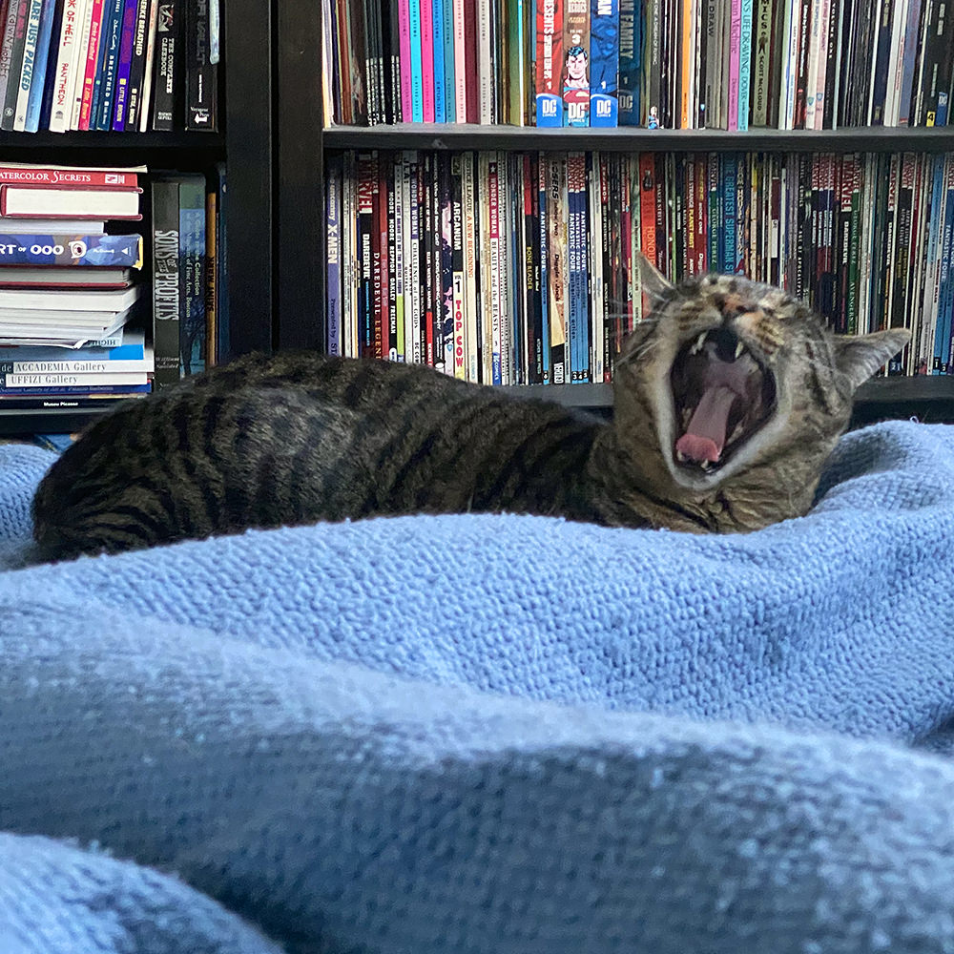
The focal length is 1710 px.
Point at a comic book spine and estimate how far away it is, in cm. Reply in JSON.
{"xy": [556, 264], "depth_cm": 199.1}
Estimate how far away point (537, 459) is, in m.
1.620
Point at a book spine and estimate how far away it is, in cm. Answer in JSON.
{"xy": [167, 281], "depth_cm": 192.2}
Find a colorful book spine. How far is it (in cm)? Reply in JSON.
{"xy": [333, 257], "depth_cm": 192.6}
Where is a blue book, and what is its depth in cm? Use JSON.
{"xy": [728, 214], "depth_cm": 201.4}
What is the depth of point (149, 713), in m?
0.989
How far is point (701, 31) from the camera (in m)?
1.929
